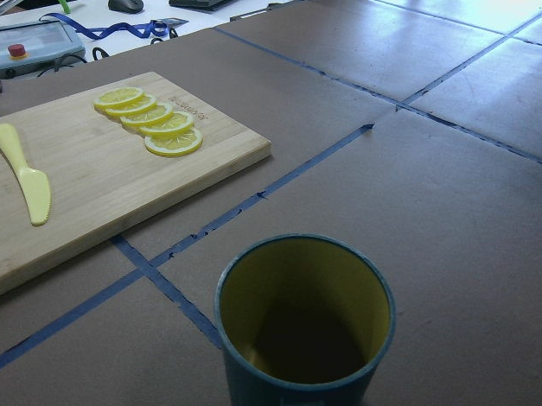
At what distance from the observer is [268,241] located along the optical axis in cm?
20.8

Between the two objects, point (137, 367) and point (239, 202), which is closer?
point (137, 367)

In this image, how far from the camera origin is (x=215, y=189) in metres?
0.393

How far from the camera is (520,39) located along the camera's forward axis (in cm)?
75.7

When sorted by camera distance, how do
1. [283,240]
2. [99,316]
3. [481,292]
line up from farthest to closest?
[481,292] > [99,316] > [283,240]

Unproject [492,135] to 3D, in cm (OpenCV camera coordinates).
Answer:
(26.8, -8.2, 48.5)

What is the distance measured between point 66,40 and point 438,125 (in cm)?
79.3

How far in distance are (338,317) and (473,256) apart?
6.19 inches

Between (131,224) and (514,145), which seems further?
(514,145)

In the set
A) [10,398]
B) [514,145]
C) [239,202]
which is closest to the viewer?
[10,398]

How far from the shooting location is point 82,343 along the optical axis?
0.877 ft

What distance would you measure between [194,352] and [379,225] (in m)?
0.193

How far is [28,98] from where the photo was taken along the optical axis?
0.523m

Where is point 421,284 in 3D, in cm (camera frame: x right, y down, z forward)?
(11.7, 6.4, 31.2)

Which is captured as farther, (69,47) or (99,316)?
(69,47)

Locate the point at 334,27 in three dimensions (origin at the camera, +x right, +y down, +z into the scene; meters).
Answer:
(0.122, -0.339, 0.776)

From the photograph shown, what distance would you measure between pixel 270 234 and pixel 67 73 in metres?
0.435

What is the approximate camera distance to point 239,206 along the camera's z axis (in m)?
0.376

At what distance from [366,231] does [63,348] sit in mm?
249

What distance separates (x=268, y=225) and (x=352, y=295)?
14.4 cm

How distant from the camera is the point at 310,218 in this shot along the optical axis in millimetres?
365

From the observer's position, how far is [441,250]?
0.338m

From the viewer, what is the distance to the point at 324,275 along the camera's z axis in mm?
231
